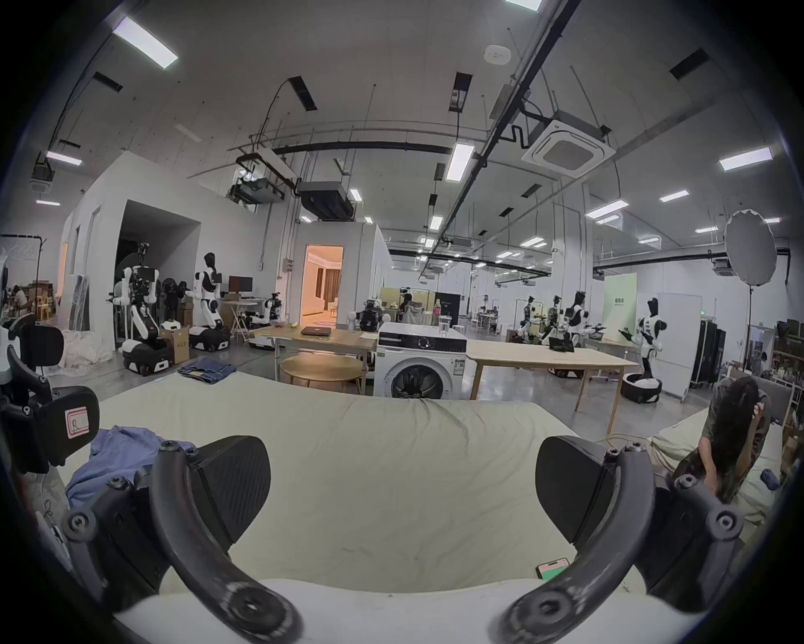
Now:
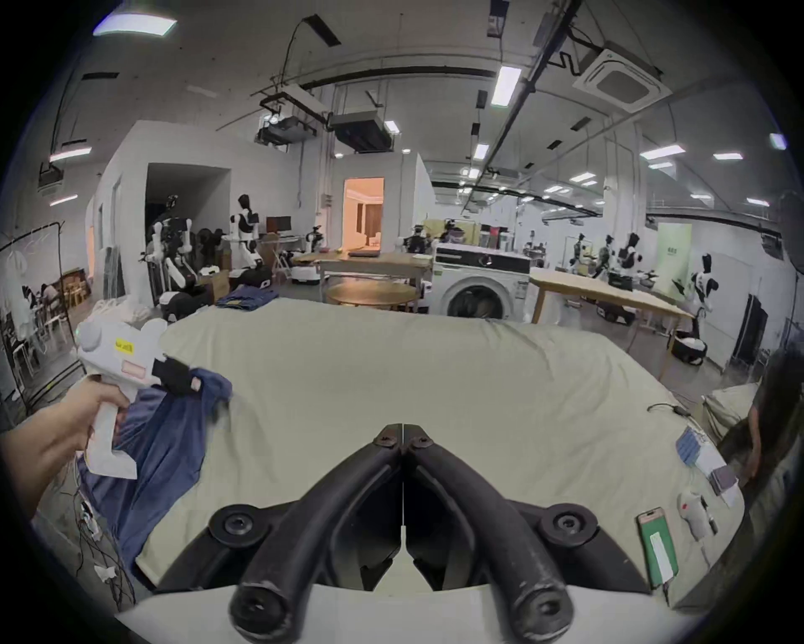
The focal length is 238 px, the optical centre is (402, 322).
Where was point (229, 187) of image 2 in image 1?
[197, 240]
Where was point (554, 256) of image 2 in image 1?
[506, 319]
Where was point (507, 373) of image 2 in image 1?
[427, 452]
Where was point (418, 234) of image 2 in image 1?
[370, 309]
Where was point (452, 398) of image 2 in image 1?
[375, 475]
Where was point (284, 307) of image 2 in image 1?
[240, 383]
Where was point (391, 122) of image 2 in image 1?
[355, 190]
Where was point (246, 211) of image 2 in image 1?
[211, 270]
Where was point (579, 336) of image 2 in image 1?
[508, 409]
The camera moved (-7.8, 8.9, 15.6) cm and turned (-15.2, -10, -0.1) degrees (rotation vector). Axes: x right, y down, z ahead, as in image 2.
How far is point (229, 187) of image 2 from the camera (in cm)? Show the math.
Same point in image 1: (197, 240)
Lens distortion: too large to triangulate
Estimated depth ≈ 341.7 cm
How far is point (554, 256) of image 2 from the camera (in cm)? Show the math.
Same point in image 1: (506, 319)
Lens distortion: too large to triangulate
Estimated depth ≈ 632.8 cm
